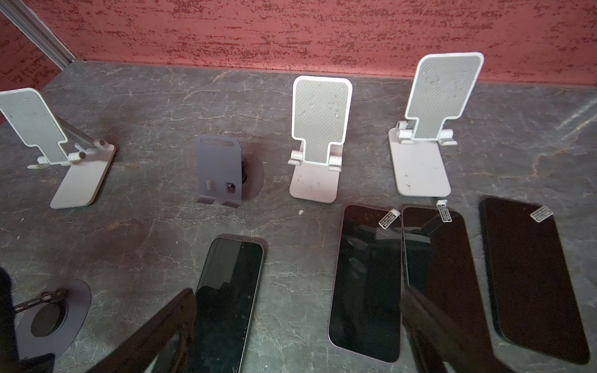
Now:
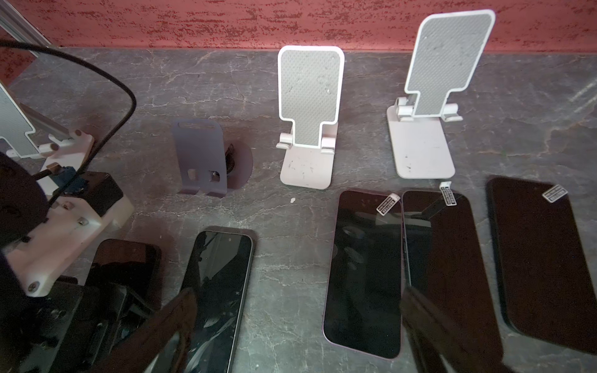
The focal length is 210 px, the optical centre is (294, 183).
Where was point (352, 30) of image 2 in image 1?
[357, 57]
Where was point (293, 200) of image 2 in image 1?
[301, 212]
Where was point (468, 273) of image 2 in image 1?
[462, 285]
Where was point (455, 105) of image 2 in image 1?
[451, 131]
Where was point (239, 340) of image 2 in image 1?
[249, 341]
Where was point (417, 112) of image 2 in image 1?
[416, 135]
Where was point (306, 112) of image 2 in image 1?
[316, 133]
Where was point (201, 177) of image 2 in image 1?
[218, 188]
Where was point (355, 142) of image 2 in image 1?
[359, 160]
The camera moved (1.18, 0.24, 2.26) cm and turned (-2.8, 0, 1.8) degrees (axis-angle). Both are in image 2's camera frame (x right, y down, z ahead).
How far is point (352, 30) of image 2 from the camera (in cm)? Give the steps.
In image 1: (357, 57)
Lens distortion: small, but non-square pixels can throw off triangulation
Depth ≈ 37.9 cm
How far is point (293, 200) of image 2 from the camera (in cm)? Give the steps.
In image 1: (301, 212)
Lens distortion: small
With the camera's turn undone = (301, 212) rotated by (2.8, 0, -1.8) degrees = (302, 201)
Shift in x = 302 - 293 = 9 px, too small to triangulate
Depth ≈ 26.7 cm
